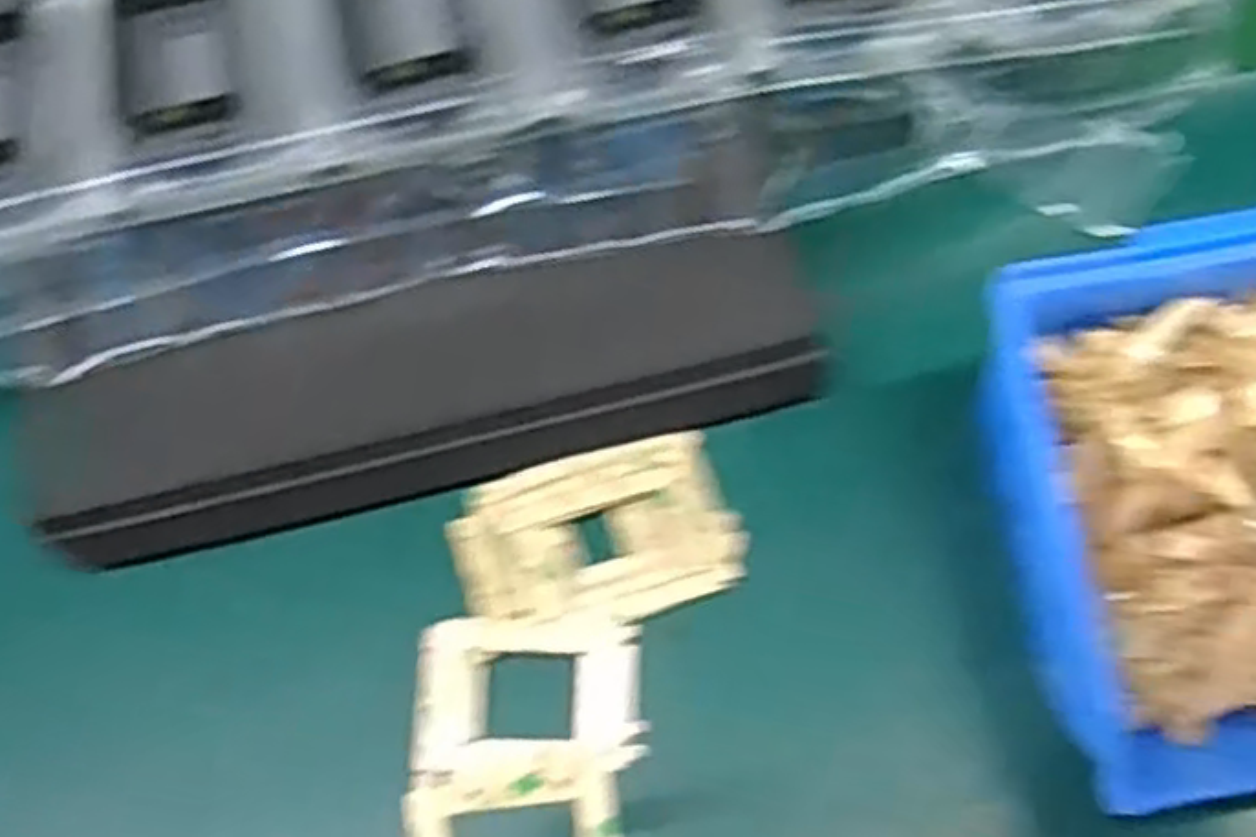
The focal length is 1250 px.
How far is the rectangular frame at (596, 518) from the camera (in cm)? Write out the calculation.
Endpoints: (460, 585), (736, 516)
True size ≈ 8.1 cm
Size in pixels = √((736 - 460)² + (585 - 516)²) = 284 px
Depth = focal length · true size / size in pixels = 1250 · 8.1 / 284 = 35.7 cm
